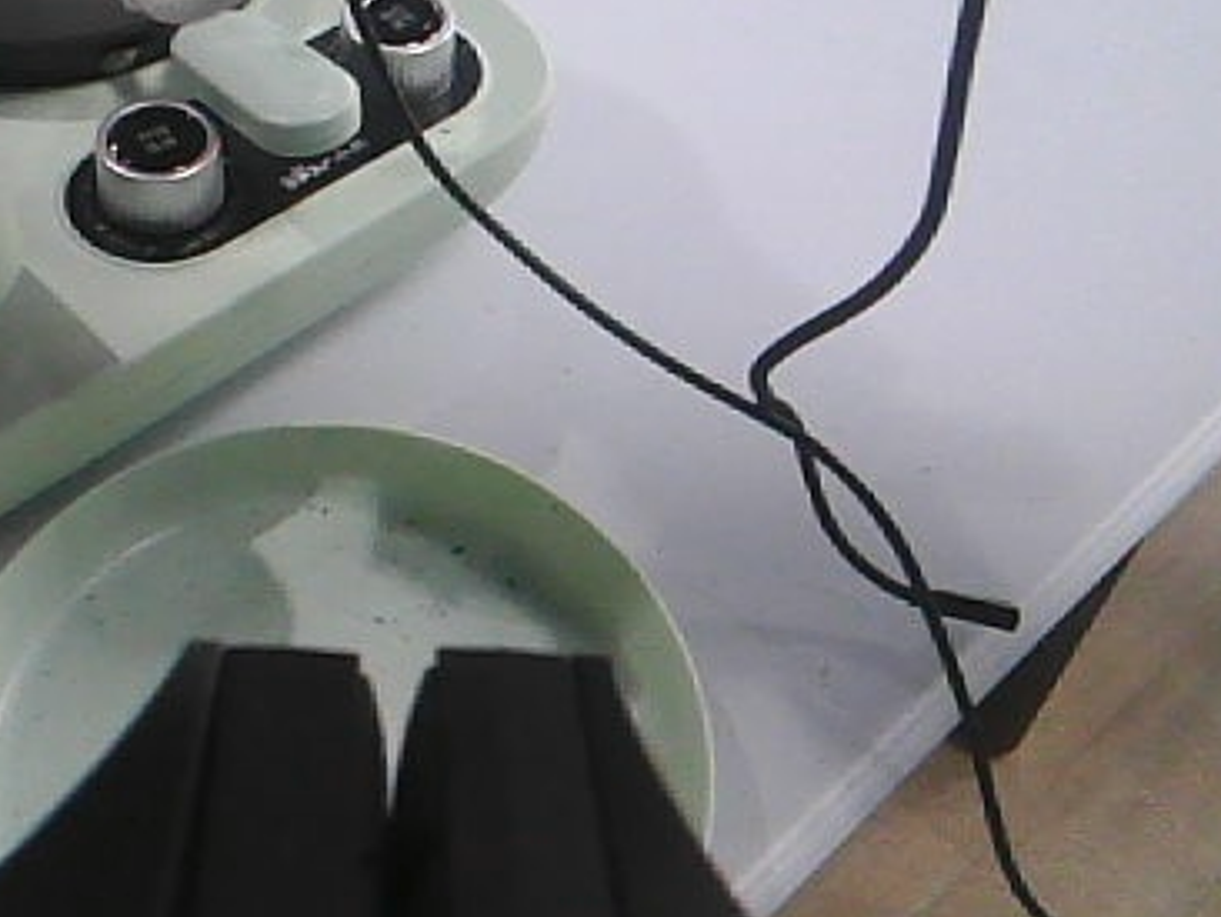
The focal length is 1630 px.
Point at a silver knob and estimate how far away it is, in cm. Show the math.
Location: (155, 151)
Edge pixels: (154, 100), (165, 233)
Span in the image = √((165 - 154)² + (233 - 100)²) = 133 px
Real span ≈ 3.6 cm
Distance from the camera = focal length × real span / span in the image = 1630 × 3.6 / 133 = 44.1 cm
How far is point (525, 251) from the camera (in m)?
0.51
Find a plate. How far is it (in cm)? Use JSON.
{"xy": [378, 545], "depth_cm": 43.9}
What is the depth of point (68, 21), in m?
0.49
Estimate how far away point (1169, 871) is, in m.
1.28
